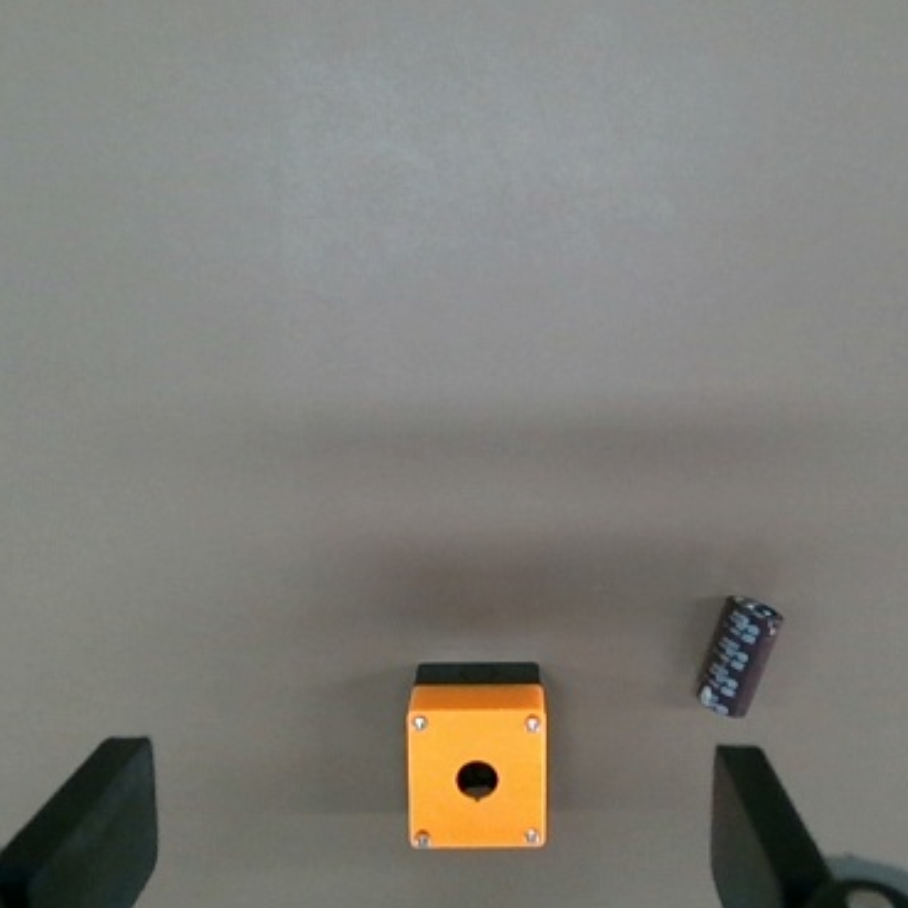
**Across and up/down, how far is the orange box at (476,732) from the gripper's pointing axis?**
Left by 0.2 cm, down by 14.1 cm.

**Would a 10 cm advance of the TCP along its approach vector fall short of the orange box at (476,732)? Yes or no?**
Yes.

